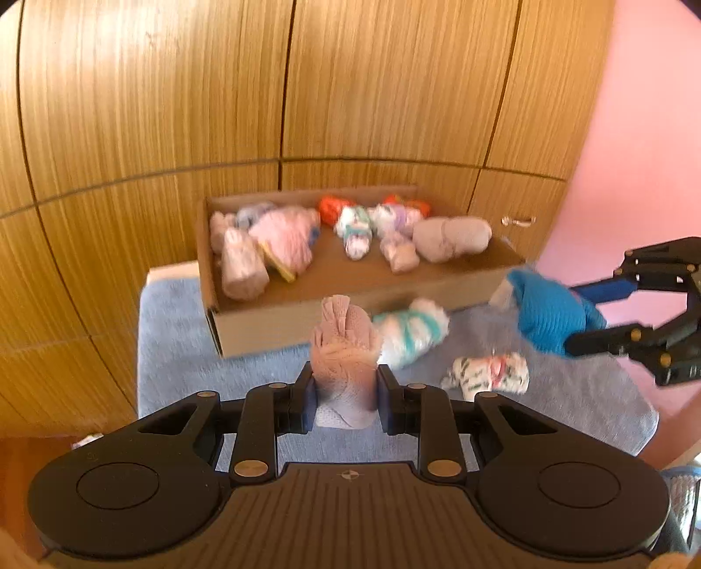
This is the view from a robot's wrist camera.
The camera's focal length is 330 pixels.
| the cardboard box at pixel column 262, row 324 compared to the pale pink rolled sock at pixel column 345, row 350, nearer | pale pink rolled sock |
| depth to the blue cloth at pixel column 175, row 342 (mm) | 256 |
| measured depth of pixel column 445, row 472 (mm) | 60 |
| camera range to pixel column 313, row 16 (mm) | 280 |
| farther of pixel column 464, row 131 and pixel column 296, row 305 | pixel column 464, row 131 |
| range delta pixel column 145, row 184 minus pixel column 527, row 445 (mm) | 271 |
